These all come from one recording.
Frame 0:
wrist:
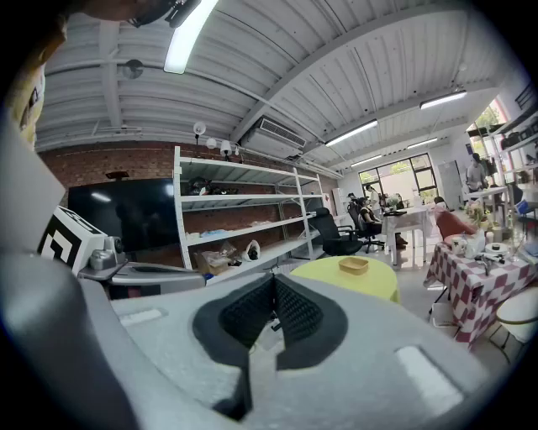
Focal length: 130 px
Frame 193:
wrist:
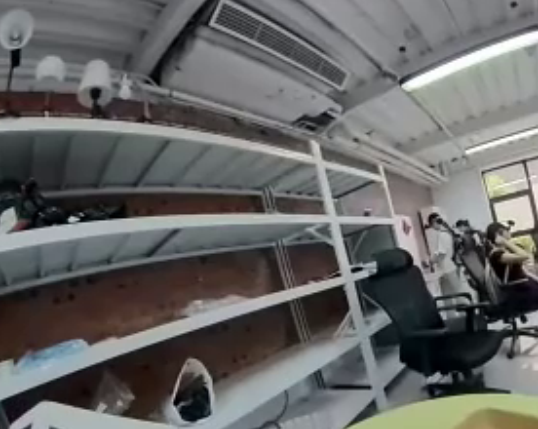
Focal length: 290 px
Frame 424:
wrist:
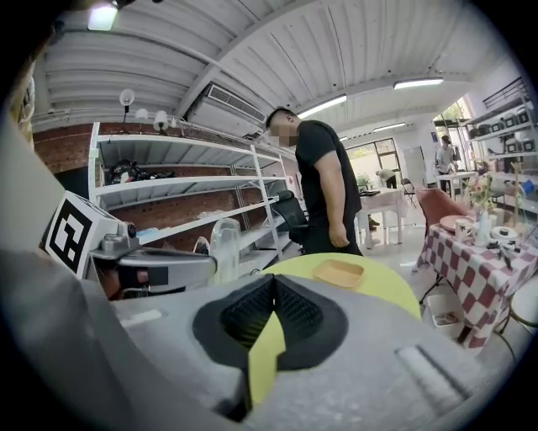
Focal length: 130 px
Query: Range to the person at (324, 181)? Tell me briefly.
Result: Depth: 0.54 meters.
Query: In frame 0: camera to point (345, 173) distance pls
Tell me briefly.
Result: Close to 5.57 meters.
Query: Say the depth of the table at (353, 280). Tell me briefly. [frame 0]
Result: 0.54 meters.
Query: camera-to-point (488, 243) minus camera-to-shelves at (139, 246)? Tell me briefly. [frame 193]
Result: Point (488, 243) sits 0.61 meters further back.
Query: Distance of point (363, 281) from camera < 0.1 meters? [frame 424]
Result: no
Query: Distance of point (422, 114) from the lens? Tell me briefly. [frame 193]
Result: Estimated at 3.76 meters.
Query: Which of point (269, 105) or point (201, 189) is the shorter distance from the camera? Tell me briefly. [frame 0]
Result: Looks like point (201, 189).
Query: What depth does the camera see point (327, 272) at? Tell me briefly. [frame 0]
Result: Looks like 0.70 meters.
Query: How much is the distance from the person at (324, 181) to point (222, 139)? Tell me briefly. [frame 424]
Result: 2.49 meters or so.
